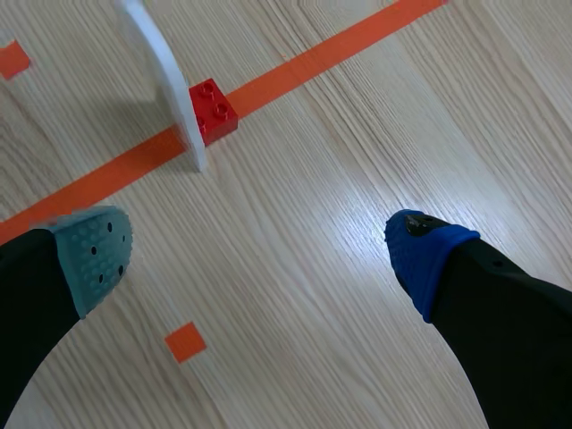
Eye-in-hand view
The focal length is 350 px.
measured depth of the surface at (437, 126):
25.7 centimeters.
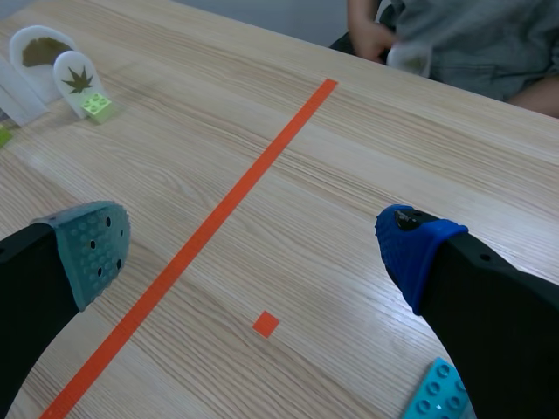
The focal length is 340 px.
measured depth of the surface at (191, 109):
49.2 centimeters.
